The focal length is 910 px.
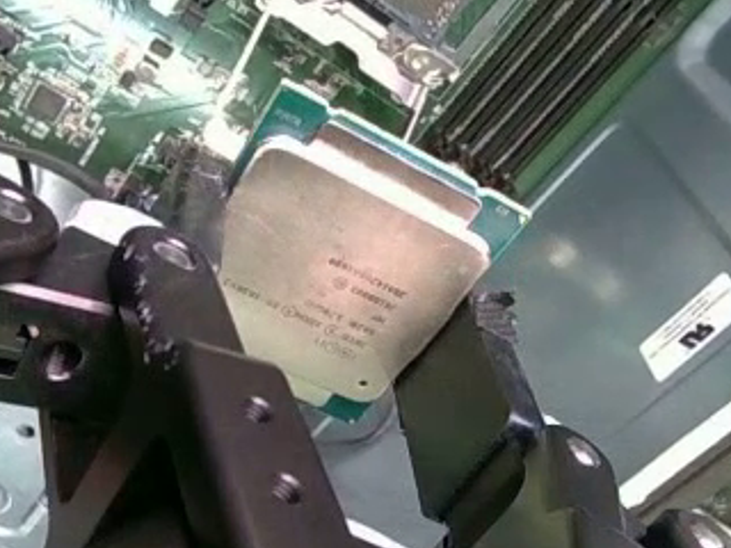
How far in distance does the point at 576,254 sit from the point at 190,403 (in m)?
0.24

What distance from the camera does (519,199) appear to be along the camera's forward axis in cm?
34.0

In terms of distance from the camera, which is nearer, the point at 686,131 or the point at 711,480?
the point at 711,480

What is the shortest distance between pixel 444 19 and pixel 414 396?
185 millimetres

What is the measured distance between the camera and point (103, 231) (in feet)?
0.40

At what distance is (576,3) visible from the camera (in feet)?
1.00

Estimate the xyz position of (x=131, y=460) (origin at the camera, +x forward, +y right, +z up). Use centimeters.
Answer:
(9.1, -2.4, -1.9)

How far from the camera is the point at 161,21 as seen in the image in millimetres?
299

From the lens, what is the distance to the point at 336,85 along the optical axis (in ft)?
1.04

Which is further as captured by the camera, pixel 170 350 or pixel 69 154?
pixel 69 154

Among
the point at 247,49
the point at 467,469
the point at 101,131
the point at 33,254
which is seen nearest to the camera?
the point at 33,254

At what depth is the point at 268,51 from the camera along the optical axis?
0.31 meters

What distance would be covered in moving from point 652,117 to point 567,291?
64 millimetres

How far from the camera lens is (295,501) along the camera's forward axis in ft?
0.26

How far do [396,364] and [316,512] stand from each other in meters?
0.08

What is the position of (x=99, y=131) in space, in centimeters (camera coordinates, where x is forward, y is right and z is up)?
(31.7, -9.5, 5.1)

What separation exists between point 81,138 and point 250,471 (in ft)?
0.88

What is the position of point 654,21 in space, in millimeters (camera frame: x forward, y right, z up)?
(311, 94, 82)

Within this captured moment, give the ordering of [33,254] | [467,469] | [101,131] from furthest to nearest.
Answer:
1. [101,131]
2. [467,469]
3. [33,254]

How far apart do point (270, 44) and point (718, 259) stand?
155mm

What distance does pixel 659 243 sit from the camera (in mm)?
275

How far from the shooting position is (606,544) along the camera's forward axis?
99 mm

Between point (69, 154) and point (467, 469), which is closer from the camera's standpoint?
point (467, 469)
